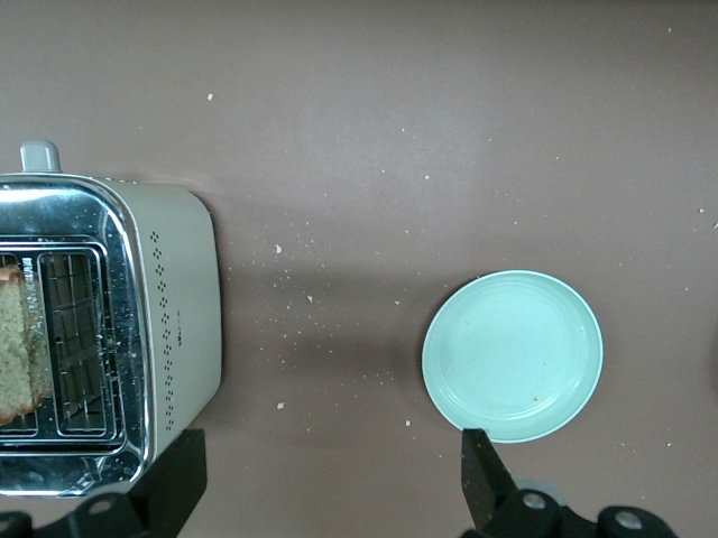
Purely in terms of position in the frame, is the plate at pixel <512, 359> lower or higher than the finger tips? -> In the frame, the plate at pixel <512, 359> appears higher than the finger tips.
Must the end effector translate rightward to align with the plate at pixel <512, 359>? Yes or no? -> yes
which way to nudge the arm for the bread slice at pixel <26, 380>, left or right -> Left for the bread slice at pixel <26, 380>.
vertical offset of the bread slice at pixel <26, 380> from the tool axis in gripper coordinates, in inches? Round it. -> Shift 1 inch down.
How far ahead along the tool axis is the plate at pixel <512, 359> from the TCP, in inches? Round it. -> The plate at pixel <512, 359> is 13 inches ahead.
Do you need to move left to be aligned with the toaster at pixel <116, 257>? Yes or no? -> yes
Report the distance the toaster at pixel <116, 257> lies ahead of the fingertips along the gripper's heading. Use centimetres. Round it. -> About 15 centimetres along the axis.
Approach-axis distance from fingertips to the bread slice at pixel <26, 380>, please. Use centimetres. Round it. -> About 15 centimetres, forward only.
